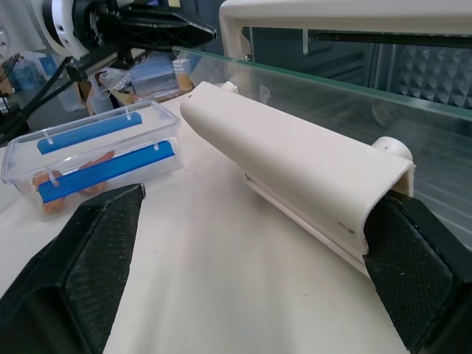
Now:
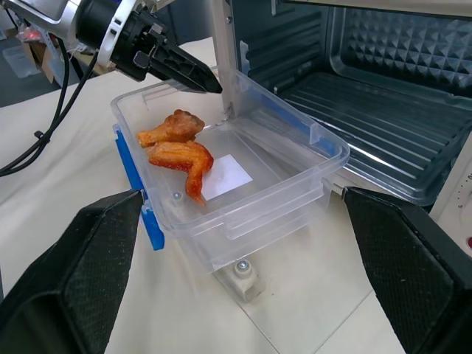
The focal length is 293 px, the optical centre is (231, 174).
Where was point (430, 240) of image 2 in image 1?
on the gripper
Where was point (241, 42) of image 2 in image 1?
[261, 86]
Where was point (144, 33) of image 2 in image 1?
moved
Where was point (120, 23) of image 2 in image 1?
moved
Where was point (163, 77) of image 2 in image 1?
moved
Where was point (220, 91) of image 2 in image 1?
moved
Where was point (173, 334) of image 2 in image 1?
out of view
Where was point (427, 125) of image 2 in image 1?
out of view
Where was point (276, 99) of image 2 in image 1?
moved
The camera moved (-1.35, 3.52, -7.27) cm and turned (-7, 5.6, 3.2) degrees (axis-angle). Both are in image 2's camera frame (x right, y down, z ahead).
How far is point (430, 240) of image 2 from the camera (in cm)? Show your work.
In image 1: it moves with the camera, so can't triangulate
Depth ~ 6.4 cm
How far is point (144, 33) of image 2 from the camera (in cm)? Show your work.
In image 1: it moved, so can't triangulate
Depth ~ 26.4 cm
